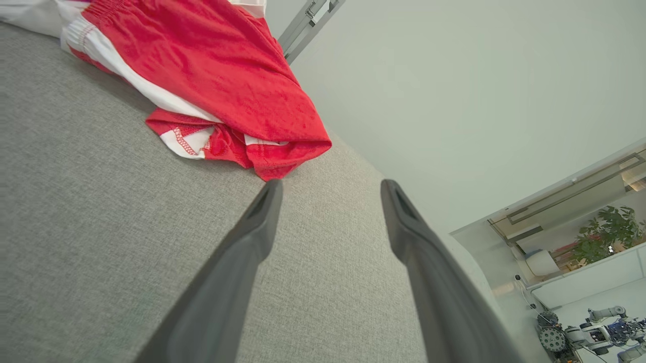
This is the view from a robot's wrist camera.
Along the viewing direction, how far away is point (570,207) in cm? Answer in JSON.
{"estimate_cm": 340.0}
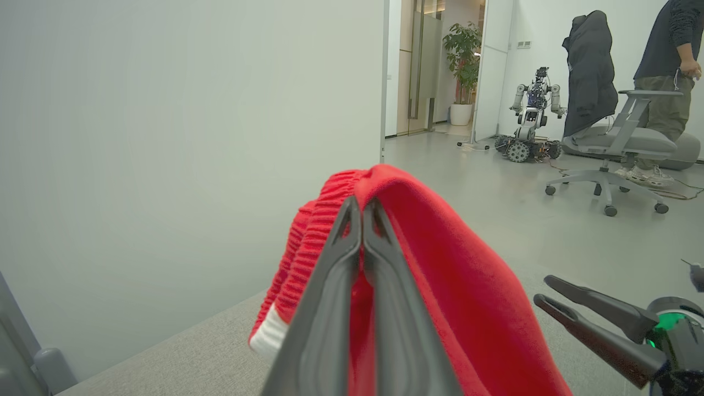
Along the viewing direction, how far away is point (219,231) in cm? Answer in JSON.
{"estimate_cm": 64.3}
